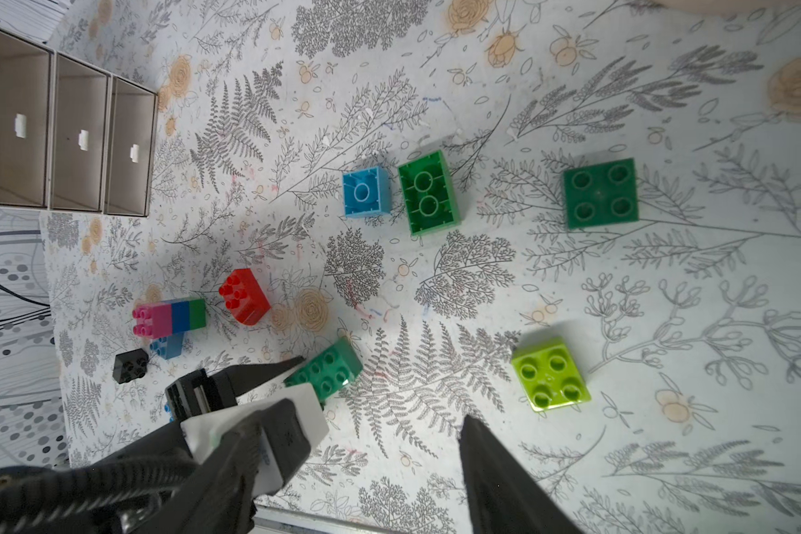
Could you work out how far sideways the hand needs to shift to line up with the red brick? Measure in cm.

left: 11.4

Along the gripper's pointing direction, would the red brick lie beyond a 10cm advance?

Yes

